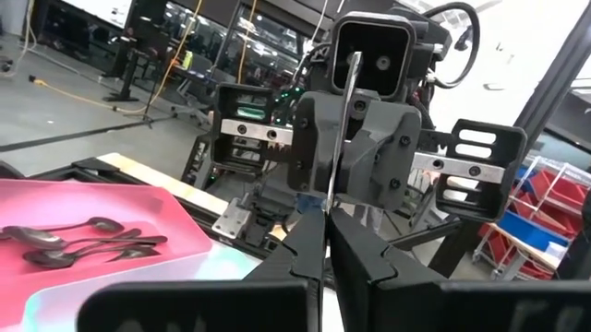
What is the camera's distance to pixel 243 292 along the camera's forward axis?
0.115ft

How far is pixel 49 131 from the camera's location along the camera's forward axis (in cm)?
241.7

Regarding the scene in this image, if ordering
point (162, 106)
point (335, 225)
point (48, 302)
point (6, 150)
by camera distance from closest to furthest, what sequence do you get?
point (335, 225) → point (48, 302) → point (6, 150) → point (162, 106)

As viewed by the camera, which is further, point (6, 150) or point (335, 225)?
point (6, 150)

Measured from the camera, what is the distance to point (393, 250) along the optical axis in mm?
71

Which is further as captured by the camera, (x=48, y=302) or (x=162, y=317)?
(x=48, y=302)

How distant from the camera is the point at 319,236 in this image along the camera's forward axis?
79 millimetres

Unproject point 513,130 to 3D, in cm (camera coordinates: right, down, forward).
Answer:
(12.8, -2.3, 17.6)

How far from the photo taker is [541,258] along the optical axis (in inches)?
110.29

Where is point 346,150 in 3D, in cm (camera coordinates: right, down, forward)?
(2.2, -0.8, 13.5)

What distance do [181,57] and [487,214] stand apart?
13.988ft

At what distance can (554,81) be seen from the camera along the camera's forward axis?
1.622 feet

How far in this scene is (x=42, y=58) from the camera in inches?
165.38

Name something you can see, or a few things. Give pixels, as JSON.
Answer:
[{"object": "thin spoon", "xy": [343, 120]}]

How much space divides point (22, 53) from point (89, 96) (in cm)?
125.1

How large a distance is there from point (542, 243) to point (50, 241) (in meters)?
3.836

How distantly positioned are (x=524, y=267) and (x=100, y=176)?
416.4 cm

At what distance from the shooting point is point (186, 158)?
10.531 ft
